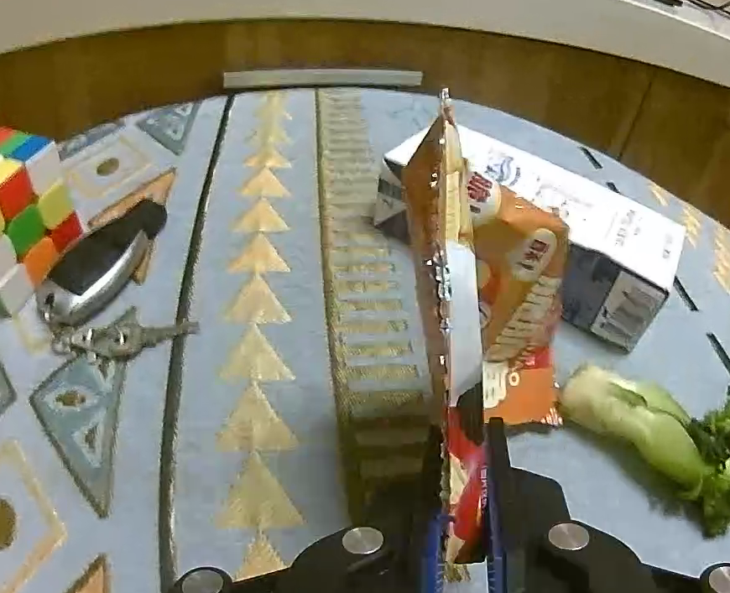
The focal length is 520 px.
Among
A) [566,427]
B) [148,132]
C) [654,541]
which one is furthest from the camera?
[148,132]

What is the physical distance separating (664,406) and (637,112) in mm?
377

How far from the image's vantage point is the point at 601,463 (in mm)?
160

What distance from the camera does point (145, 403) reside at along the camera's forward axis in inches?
6.68

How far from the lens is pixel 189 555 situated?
0.13 m

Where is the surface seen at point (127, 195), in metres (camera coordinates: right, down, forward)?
(-0.127, -0.052, 0.250)

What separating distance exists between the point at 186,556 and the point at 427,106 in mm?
301

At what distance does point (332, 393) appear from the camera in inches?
6.99

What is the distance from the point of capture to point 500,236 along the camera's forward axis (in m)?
0.12

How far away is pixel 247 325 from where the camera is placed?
0.20 metres

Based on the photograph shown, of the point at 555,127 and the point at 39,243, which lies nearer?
the point at 39,243

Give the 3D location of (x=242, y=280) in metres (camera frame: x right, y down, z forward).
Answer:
(-0.051, -0.007, 0.213)

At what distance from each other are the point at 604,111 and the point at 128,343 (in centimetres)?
42.7

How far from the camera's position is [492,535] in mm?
78

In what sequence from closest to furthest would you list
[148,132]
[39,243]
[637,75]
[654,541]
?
[654,541]
[39,243]
[148,132]
[637,75]

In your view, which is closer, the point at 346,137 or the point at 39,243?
the point at 39,243

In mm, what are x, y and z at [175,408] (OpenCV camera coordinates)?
(-67, 38, 169)

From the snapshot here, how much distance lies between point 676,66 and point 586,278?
1.090ft

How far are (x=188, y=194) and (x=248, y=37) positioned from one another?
0.14 meters

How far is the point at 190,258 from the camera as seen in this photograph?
22.1 cm

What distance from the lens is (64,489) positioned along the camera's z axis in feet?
0.47

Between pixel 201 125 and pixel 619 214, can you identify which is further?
pixel 201 125

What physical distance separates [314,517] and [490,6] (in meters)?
0.34
